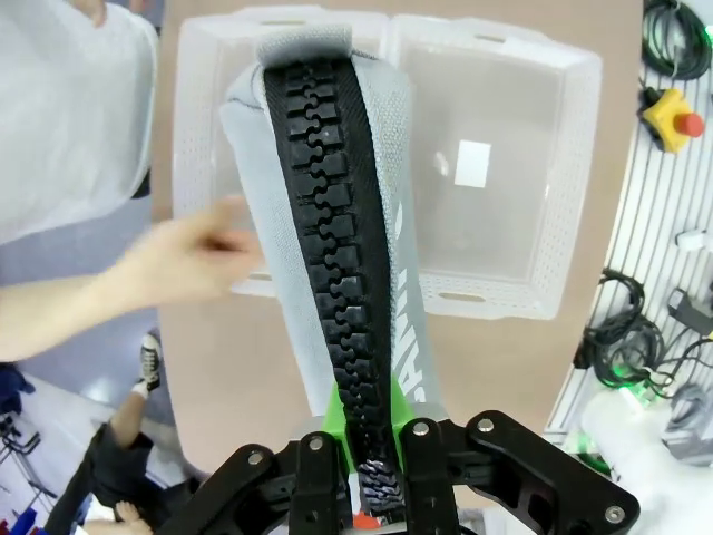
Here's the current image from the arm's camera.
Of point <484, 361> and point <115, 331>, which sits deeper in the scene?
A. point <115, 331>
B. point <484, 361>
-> A. point <115, 331>
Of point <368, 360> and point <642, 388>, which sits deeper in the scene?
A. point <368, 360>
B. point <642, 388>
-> B. point <642, 388>
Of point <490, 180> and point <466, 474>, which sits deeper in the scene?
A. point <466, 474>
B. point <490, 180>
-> B. point <490, 180>
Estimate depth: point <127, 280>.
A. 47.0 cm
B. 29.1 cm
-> B. 29.1 cm
